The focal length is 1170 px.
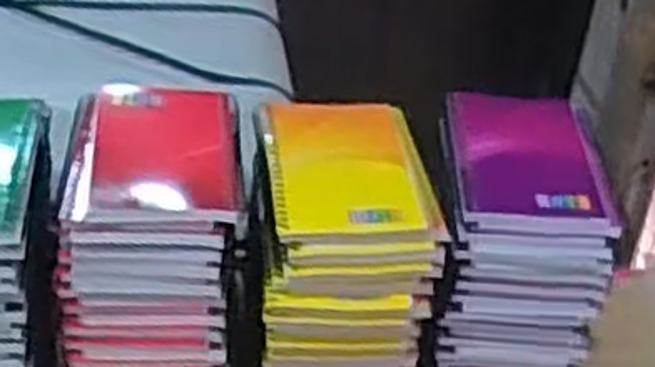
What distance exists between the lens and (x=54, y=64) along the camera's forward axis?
0.966 meters

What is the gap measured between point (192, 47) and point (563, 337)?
0.447 m

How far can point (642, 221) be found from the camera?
2.475 m

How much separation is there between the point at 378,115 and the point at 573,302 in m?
0.169

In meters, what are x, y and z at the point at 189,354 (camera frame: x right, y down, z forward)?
(-0.080, 0.100, 0.673)

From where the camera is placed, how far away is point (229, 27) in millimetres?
1052

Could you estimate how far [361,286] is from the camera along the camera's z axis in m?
0.659

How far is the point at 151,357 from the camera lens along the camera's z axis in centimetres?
67.3

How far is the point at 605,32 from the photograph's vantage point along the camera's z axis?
9.152ft

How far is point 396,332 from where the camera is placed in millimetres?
685

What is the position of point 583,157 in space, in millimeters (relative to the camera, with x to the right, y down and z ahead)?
(156, -15, 717)

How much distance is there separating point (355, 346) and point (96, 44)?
435 mm

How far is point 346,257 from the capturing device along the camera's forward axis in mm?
647

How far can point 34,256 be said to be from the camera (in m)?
0.657

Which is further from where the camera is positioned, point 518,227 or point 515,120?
point 515,120

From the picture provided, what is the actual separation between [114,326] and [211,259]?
73 mm

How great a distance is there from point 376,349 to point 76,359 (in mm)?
177

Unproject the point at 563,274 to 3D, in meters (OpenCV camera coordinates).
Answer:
(0.139, 0.054, 0.690)

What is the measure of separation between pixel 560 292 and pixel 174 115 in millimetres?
256
